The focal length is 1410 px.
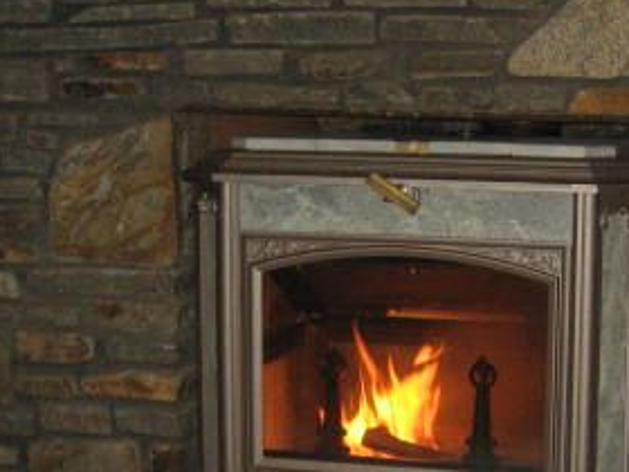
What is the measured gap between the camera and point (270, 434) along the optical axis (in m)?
2.78

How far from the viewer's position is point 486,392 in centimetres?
272

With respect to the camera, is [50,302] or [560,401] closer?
[560,401]

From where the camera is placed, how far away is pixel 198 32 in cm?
316

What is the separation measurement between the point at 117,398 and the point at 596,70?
134cm

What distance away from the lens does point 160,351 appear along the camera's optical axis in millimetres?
3288

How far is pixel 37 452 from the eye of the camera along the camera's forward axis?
339 centimetres

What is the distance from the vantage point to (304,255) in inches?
107

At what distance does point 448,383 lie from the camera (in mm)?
2782

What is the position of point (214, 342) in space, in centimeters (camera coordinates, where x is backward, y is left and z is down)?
(-288, 20, 22)

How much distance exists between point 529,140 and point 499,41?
13.2 inches

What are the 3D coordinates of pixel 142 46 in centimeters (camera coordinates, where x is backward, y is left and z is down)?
(-321, 38, -42)

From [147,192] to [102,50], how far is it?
0.33m

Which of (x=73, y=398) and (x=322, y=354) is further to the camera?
(x=73, y=398)

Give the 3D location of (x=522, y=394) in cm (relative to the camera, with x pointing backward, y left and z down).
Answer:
(-270, -40, 31)

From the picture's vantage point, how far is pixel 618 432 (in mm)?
2622

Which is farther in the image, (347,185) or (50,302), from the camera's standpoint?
(50,302)

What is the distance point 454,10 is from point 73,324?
3.78ft

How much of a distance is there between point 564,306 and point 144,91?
1.15 m

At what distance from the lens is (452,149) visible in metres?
2.63

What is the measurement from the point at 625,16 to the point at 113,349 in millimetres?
1386
